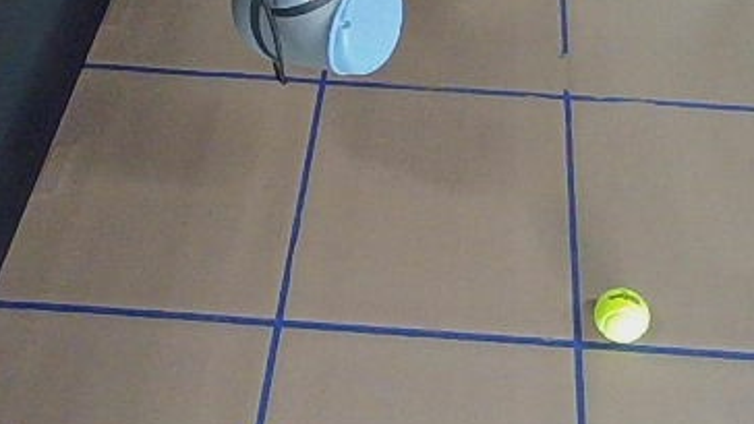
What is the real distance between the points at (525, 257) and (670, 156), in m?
0.290
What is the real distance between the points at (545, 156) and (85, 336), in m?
0.696
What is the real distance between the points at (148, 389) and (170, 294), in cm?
12.7
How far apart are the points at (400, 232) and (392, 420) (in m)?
0.258
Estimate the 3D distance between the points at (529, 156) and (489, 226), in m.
0.140
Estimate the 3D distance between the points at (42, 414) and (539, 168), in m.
0.745
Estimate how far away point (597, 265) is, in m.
1.070
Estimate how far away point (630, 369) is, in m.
0.989
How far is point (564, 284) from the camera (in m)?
1.057
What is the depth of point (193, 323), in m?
1.023
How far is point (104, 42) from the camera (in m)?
1.304
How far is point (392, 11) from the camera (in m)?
0.862
